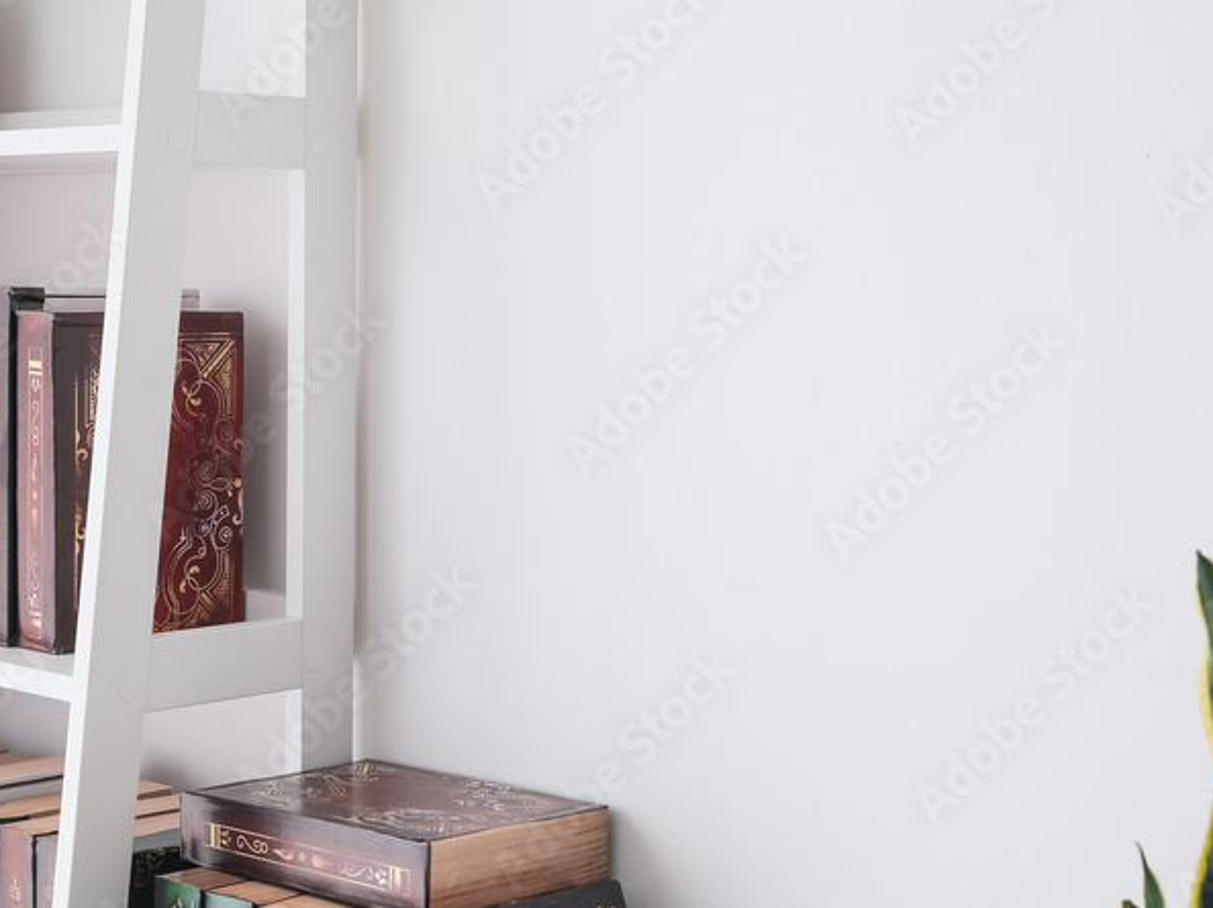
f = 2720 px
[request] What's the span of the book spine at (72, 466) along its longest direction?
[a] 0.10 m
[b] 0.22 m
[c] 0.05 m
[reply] [b]
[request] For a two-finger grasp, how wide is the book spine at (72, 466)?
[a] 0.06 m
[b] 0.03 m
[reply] [b]
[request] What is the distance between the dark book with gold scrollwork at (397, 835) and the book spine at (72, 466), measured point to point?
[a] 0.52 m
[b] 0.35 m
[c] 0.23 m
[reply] [b]
